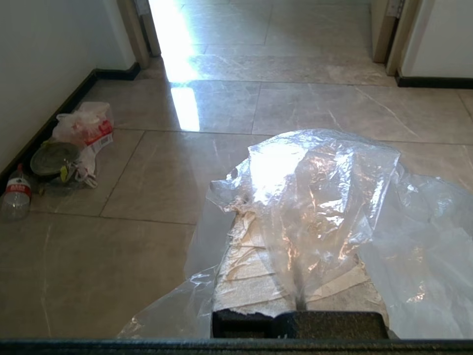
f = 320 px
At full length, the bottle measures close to 0.166 metres.
